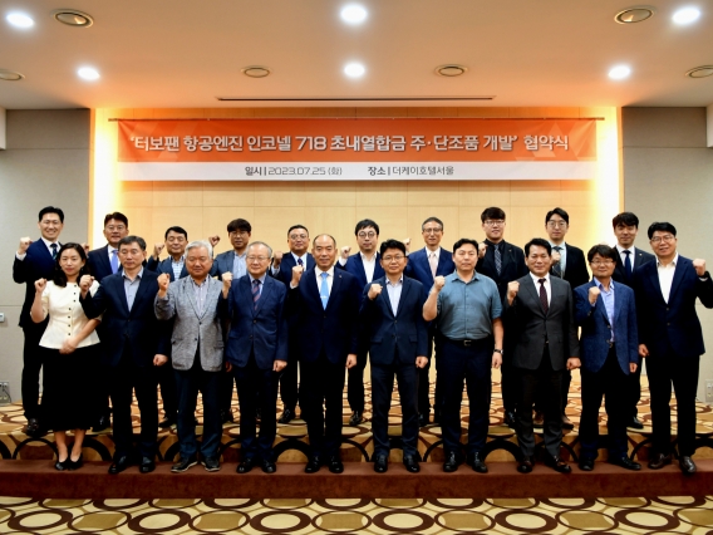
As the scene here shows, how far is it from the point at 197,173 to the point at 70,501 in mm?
3782

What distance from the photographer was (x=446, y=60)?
4.93 m

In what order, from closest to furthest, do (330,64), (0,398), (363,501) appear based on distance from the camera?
(363,501) → (330,64) → (0,398)

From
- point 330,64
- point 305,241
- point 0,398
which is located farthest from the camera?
point 0,398

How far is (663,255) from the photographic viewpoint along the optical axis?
365 centimetres

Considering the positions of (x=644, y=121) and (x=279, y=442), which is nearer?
(x=279, y=442)

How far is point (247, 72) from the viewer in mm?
5199

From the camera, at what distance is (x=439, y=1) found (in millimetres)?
3875

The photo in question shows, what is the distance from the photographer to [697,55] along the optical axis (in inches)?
187

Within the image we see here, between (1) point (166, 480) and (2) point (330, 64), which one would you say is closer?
(1) point (166, 480)

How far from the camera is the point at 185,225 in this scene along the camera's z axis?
21.0 feet

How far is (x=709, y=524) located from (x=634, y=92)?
430 cm

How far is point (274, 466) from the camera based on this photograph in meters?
3.60

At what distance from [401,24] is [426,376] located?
276cm

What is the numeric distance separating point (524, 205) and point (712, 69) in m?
2.22

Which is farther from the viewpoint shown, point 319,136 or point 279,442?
point 319,136

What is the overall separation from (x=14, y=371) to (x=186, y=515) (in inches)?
156

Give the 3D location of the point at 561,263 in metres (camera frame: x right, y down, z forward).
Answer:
(1.62, -0.03, 4.21)

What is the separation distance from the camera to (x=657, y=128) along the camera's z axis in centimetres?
615

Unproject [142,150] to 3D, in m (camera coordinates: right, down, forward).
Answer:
(-2.49, -1.37, 6.23)

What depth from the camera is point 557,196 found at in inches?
251

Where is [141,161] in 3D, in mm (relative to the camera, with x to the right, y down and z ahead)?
(-2510, -1237, 6238)

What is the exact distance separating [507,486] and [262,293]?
2071 millimetres
